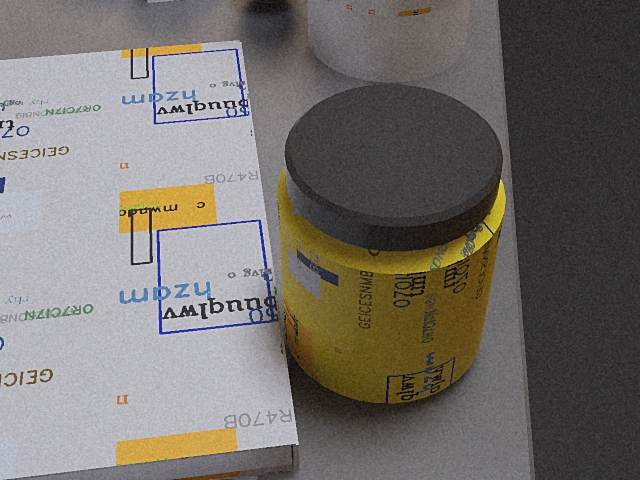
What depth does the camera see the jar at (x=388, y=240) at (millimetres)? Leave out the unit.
297
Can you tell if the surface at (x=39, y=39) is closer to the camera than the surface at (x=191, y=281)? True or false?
False.
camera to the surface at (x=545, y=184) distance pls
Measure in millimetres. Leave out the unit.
1496
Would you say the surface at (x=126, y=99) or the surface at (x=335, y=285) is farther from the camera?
surface at (x=126, y=99)
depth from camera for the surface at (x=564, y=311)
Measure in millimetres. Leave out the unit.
1314
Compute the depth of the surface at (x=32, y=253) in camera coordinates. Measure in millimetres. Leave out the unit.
394
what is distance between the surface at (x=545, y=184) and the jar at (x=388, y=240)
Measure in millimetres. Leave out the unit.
1247
